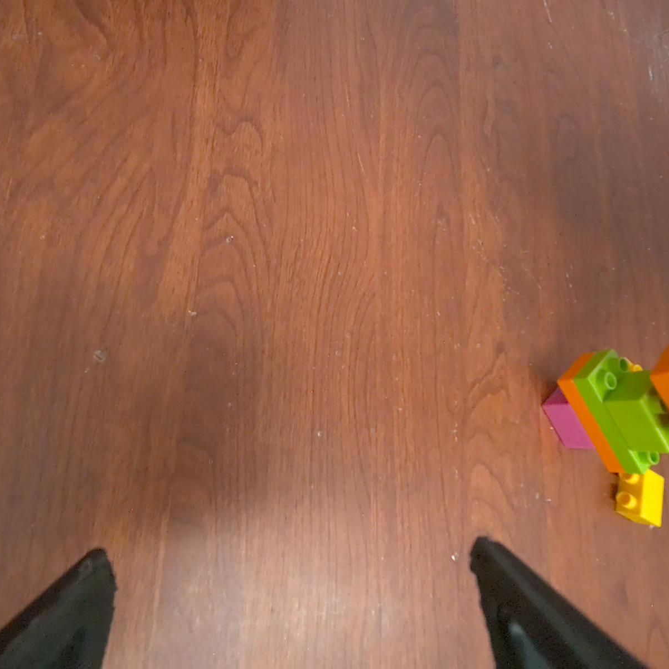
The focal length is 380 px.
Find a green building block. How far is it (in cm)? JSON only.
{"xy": [610, 419], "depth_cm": 22.6}
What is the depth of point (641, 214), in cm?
33.2
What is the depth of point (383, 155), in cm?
25.0
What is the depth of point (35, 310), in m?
0.169
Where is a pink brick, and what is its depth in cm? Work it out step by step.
Pixel: (568, 426)
Edges: (550, 395), (581, 449)
Apparent size = √((581 − 550)² + (449 − 395)²) = 62 px
True size ≈ 3.9 cm
Distance = focal length × true size ÷ apparent size = 380 × 3.9 ÷ 62 = 23.9 cm
